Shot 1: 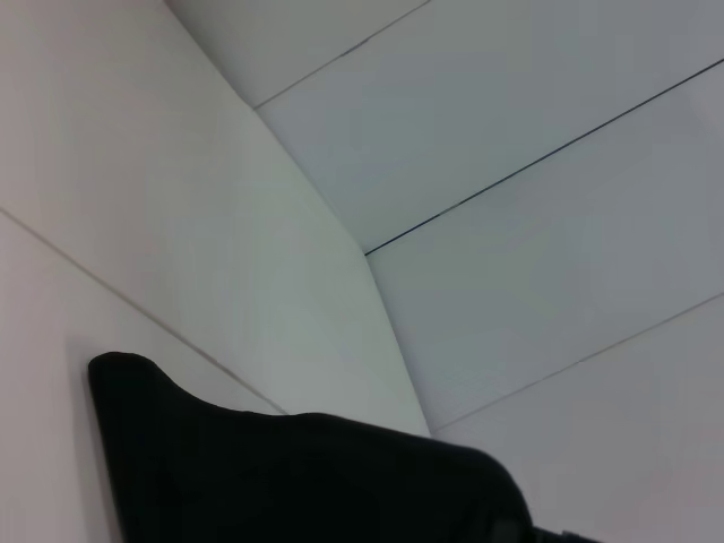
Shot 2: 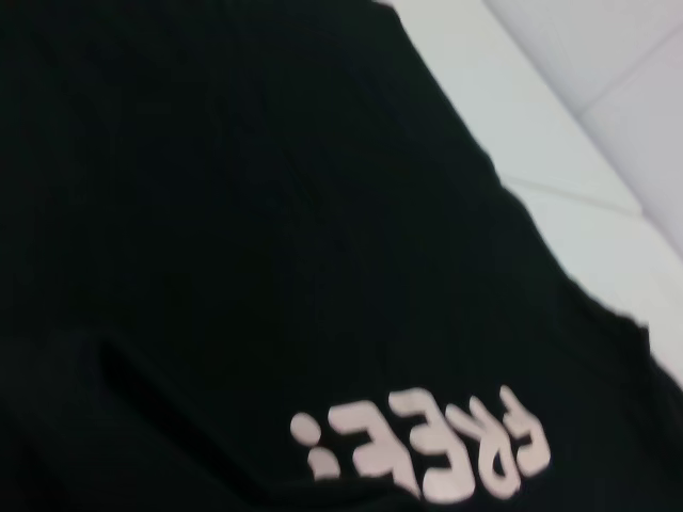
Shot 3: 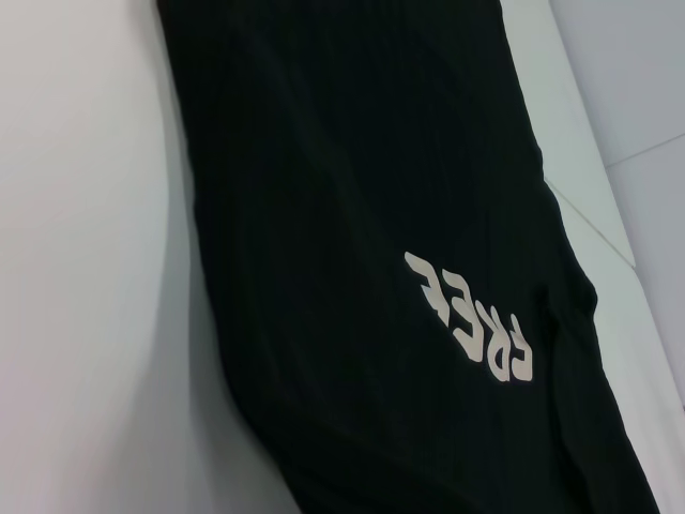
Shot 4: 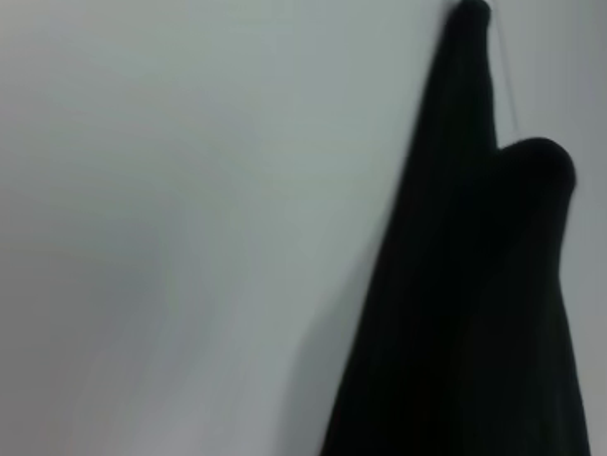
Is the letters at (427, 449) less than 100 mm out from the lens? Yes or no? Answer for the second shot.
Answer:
No.
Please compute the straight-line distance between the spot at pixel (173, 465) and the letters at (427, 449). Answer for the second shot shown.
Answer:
My estimate is 137 mm.
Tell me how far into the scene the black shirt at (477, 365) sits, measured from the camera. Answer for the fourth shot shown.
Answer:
Somewhere near 288 mm.
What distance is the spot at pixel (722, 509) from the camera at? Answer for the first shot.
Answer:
Depth: 839 mm.
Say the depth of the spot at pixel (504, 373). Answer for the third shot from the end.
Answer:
About 384 mm.
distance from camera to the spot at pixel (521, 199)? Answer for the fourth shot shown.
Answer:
Depth: 333 mm.
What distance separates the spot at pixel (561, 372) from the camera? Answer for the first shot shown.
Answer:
Close to 1023 mm.
